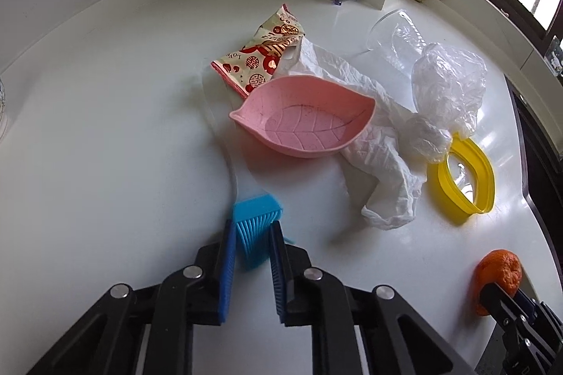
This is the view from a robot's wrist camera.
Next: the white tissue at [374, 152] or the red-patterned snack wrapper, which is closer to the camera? white tissue
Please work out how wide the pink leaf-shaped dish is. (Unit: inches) 3.0
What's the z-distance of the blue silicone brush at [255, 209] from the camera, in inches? 4.9
